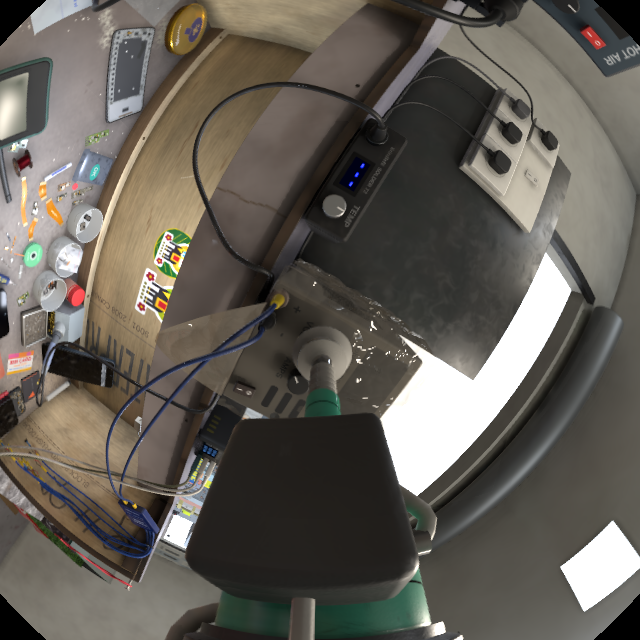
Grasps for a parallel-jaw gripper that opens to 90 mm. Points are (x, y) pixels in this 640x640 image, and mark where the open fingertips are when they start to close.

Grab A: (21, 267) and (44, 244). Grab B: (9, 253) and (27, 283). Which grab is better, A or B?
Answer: A

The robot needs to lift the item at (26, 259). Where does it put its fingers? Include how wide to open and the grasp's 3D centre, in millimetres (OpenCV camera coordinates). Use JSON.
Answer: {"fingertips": [[26, 236], [39, 270]], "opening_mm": 71, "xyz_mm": [-424, -97, 188]}

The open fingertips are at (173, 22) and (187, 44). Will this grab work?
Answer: Yes

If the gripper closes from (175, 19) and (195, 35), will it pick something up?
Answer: Yes

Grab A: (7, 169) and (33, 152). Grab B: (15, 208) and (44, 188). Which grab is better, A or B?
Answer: A

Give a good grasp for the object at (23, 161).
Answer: [[17, 146], [24, 177]]

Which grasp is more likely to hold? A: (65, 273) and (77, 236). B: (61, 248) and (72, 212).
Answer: A

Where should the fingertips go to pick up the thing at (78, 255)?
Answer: [[57, 271], [66, 236]]

